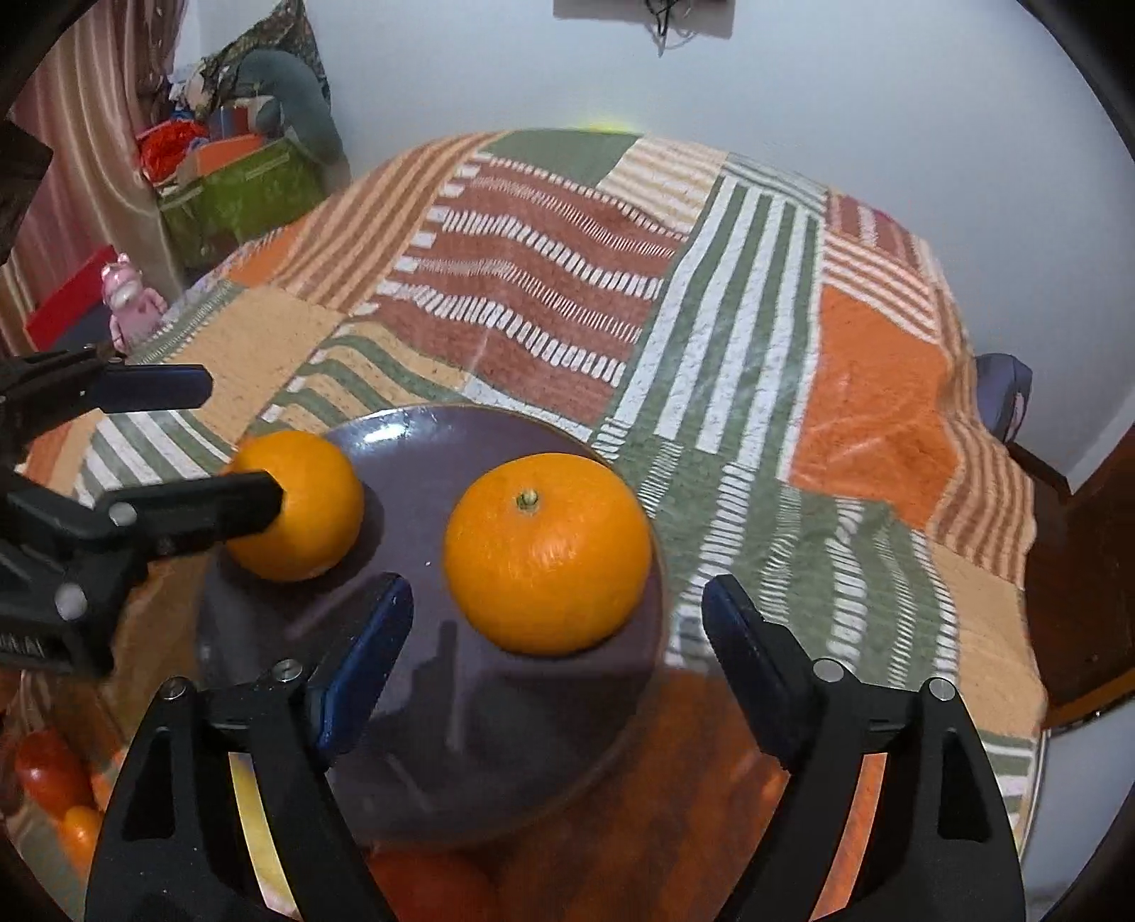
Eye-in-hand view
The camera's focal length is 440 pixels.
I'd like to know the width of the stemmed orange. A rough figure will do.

66 mm

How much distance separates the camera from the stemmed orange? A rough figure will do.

121 mm

